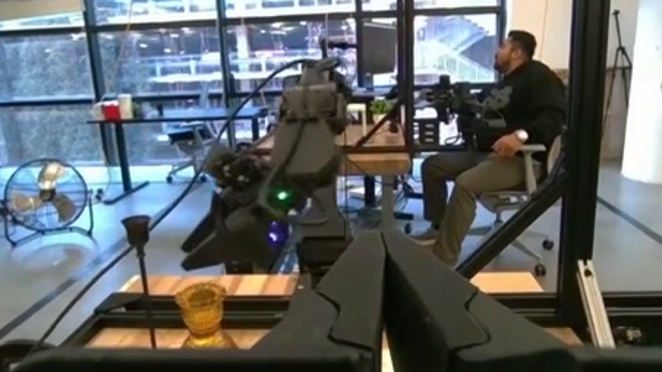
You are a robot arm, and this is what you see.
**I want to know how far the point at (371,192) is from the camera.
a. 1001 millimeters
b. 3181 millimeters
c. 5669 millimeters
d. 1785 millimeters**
b.

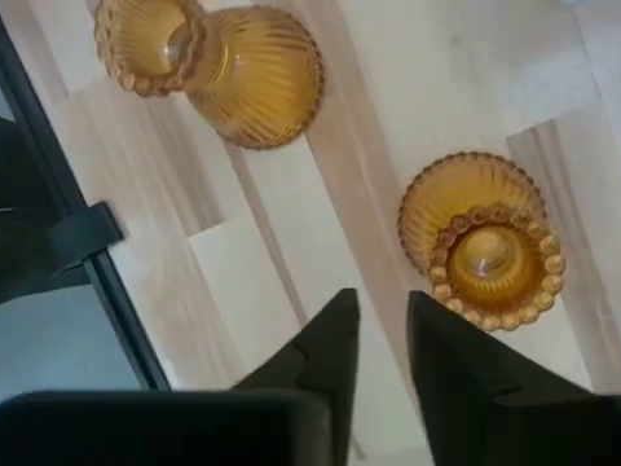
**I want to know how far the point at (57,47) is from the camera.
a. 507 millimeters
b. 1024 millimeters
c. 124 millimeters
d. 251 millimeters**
d.

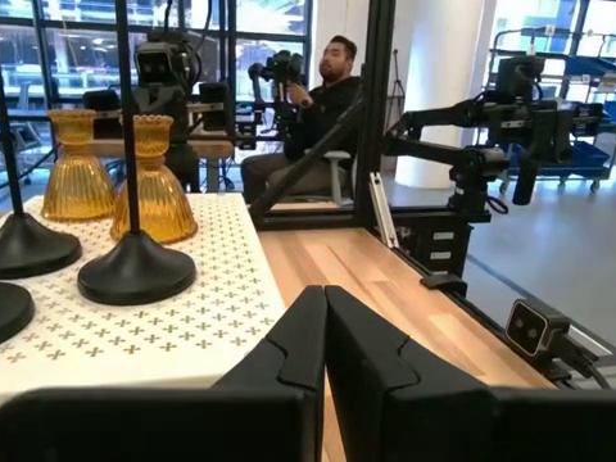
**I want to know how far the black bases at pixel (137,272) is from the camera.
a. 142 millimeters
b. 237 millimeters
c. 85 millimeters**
b.

